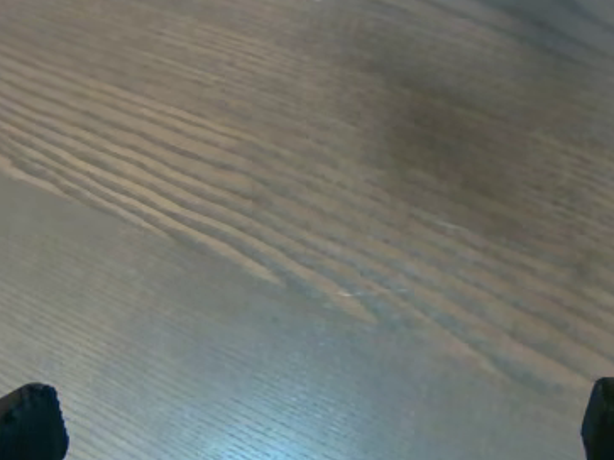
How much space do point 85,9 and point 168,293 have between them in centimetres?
21.1

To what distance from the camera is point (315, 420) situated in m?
0.317

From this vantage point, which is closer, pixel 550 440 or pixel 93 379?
pixel 550 440

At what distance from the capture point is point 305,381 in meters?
0.321

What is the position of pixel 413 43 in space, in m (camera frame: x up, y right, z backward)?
(0.119, 0.068, -0.345)

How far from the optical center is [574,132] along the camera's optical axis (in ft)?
1.061

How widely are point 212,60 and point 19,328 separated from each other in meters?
0.213

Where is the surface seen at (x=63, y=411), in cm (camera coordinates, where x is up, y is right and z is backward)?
(-11.1, -14.9, -33.7)

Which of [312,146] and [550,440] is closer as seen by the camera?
[550,440]

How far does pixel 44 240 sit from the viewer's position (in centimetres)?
35.6

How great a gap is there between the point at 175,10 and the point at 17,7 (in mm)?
119

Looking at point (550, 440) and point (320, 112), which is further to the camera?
point (320, 112)

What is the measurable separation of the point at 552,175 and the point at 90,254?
0.288 metres

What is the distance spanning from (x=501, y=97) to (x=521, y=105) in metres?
0.013

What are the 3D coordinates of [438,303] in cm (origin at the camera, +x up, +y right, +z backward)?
(-4.2, 7.6, -31.8)

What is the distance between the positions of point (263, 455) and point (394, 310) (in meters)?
0.113

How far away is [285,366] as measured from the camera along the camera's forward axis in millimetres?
324

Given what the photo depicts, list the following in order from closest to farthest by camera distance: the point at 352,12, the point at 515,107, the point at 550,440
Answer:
1. the point at 550,440
2. the point at 515,107
3. the point at 352,12

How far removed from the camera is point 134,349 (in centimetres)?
33.7

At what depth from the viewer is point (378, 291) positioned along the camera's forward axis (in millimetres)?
324

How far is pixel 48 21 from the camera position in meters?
0.383

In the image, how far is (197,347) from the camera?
1.090 feet

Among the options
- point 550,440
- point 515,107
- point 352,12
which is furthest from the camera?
point 352,12
